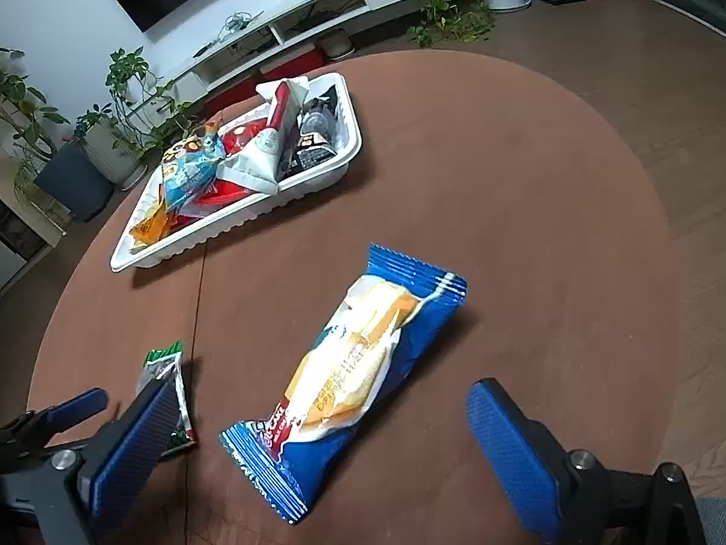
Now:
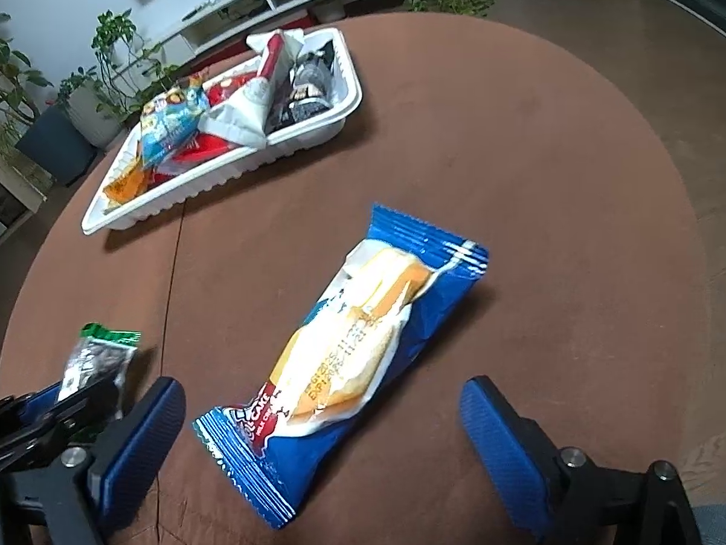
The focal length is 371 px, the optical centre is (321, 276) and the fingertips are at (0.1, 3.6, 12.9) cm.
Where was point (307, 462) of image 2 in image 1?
[317, 464]
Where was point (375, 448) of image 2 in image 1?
[375, 452]
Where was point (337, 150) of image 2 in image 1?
[341, 193]
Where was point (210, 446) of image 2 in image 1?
[234, 454]
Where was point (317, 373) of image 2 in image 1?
[323, 389]
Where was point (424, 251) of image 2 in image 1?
[413, 283]
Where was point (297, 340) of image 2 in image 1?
[307, 362]
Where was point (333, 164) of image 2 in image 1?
[337, 206]
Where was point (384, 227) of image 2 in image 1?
[380, 263]
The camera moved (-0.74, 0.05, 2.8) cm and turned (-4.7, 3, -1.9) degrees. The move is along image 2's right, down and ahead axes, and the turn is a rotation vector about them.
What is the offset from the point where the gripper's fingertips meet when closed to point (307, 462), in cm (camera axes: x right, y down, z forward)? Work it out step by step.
Same point in image 1: (317, 464)
Lens distortion: too large to triangulate
Estimated depth ~ 12.7 cm
Right of the camera ~ -0.5 cm
Down from the camera ~ 7.0 cm
Offset = (right, down, depth) - fingertips = (-0.5, 7.0, 12.7) - (0.1, 3.6, 12.9) = (-0.6, 3.4, -0.2) cm
Would closing now pinch that exact spot? no
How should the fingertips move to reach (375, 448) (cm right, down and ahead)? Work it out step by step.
Same point in image 1: (375, 452)
Lens distortion: too large to triangulate
Estimated depth ~ 13.6 cm
Right of the camera ~ 2.1 cm
Down from the camera ~ 6.9 cm
Offset = (right, down, depth) - fingertips = (2.1, 6.9, 13.6) - (0.1, 3.6, 12.9) = (2.0, 3.3, 0.7) cm
Would closing now pinch that exact spot? no
